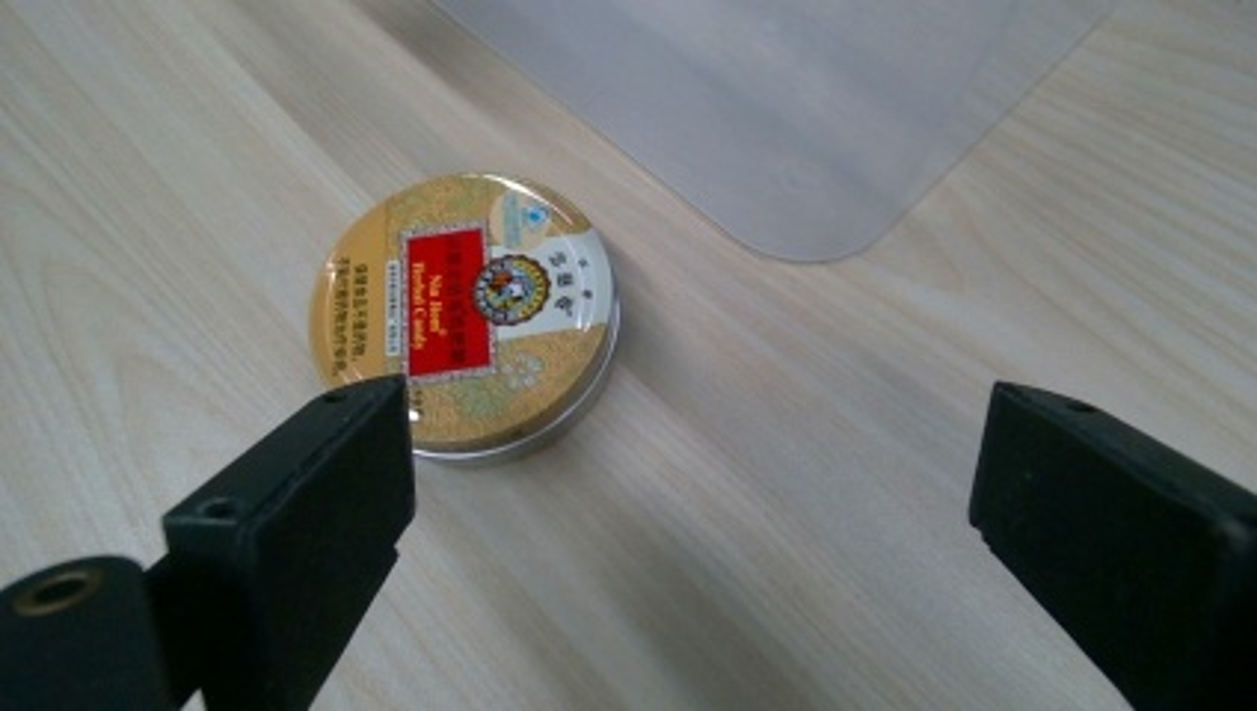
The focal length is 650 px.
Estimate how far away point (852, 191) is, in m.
0.18
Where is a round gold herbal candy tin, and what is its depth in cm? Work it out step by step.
Position in the image: (469, 303)
Opposite edges: (358, 223), (590, 402)
Size in pixels = sqrt((590 - 358)^2 + (402 - 223)^2) = 293 px
Actual size ≈ 7.2 cm
Depth = focal length * actual size / size in pixels = 650 * 7.2 / 293 = 16.0 cm
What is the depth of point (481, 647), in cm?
13.9
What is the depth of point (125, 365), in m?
0.17
